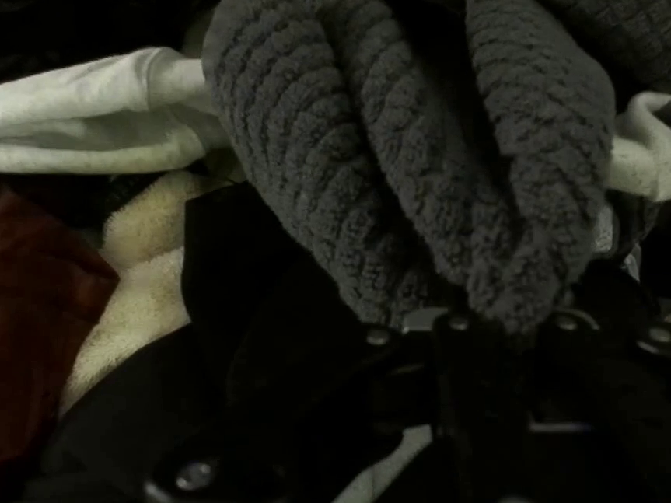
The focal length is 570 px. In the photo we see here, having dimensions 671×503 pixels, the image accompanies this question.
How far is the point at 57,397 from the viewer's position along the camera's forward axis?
30.8cm

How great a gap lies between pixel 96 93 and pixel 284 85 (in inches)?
6.11

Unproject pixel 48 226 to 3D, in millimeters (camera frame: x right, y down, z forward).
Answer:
(-144, -13, 299)

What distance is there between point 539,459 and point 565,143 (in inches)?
3.28

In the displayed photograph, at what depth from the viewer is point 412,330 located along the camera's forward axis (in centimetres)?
13.0

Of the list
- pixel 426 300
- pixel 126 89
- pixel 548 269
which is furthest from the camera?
pixel 126 89

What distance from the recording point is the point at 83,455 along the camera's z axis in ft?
0.95

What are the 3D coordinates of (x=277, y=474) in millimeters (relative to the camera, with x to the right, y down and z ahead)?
(-9, 34, 88)

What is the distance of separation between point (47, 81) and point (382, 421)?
27.0 cm

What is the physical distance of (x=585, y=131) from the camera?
0.14m

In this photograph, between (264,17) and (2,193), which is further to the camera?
(2,193)

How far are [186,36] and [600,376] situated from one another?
375mm

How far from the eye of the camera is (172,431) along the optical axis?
0.950ft

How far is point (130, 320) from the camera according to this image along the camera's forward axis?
305 mm

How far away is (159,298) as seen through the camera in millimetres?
306

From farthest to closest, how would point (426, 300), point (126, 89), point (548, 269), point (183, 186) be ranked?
point (183, 186), point (126, 89), point (426, 300), point (548, 269)

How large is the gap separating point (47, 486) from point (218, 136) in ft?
0.65

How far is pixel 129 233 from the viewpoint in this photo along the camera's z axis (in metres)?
0.32

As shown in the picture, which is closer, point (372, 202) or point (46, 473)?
point (372, 202)

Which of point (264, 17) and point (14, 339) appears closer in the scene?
point (264, 17)

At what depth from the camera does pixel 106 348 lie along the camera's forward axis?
0.30 meters

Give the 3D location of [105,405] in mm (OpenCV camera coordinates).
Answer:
(-114, 77, 296)

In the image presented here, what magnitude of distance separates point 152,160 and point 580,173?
0.24 meters
